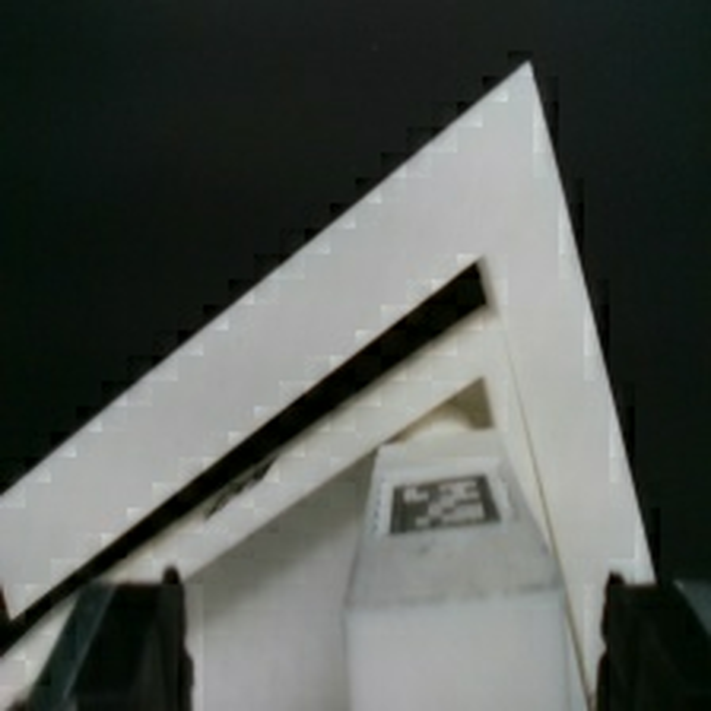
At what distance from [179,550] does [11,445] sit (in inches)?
3.26

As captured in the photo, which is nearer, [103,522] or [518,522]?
[518,522]

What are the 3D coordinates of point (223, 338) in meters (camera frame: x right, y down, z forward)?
(-0.037, -0.002, 0.134)

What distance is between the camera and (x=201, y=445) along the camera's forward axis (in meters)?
0.138

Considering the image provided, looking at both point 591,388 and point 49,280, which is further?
point 49,280

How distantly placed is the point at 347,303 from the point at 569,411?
58mm

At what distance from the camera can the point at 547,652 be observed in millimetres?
67

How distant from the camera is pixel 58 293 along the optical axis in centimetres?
17.2

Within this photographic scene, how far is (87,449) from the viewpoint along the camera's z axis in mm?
143

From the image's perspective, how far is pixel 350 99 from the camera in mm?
156

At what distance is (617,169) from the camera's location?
0.481ft

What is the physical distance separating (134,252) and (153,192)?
1.3 cm

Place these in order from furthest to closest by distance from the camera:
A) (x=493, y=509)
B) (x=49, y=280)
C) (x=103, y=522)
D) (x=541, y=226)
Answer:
(x=49, y=280), (x=103, y=522), (x=541, y=226), (x=493, y=509)

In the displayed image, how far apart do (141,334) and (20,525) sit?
0.152ft

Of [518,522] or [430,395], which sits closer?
[518,522]

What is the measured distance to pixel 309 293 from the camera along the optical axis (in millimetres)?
130

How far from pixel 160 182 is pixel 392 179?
8.3 cm

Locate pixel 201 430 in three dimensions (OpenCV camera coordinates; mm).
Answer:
(-44, 12, 137)

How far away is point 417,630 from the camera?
0.069 meters

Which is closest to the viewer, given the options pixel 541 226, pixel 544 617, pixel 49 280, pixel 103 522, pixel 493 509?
pixel 544 617

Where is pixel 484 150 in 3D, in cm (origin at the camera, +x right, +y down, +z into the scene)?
(3.0, -2.7, 12.3)

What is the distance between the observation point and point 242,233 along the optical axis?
162mm

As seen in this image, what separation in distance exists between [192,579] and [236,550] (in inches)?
0.65
